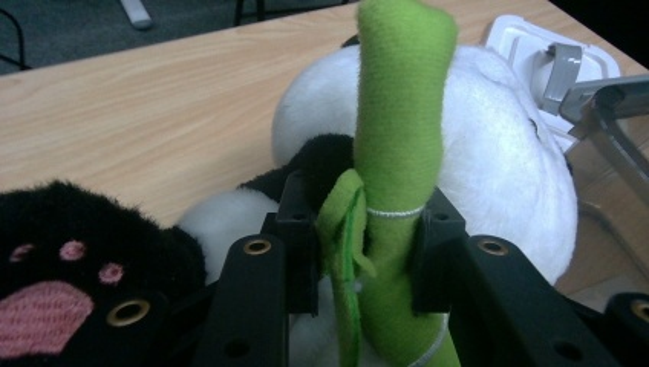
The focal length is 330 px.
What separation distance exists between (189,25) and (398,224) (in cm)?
147.3

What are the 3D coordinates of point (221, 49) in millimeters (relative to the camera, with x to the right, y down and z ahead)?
(-105, -138, 340)

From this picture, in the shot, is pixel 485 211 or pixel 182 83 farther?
pixel 182 83

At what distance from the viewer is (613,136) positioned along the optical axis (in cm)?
17.3

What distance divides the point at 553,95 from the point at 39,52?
1454 mm

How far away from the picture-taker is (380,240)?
0.077 metres

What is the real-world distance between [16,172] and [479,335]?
30.8 cm

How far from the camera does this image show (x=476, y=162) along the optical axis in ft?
0.300

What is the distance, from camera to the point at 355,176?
0.248ft

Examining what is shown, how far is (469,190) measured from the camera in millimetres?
92

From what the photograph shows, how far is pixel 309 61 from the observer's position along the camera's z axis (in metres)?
0.351

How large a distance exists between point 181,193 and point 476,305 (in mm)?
231

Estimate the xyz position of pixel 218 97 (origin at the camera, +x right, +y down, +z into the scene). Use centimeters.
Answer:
(-9.6, -7.9, 30.5)

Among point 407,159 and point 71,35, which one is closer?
point 407,159

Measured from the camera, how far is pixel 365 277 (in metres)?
0.078

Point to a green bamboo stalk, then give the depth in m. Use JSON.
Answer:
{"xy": [398, 153], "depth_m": 0.069}

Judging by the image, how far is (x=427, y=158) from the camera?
0.233 ft

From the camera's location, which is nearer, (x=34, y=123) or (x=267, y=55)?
(x=34, y=123)

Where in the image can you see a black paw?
(69, 268)
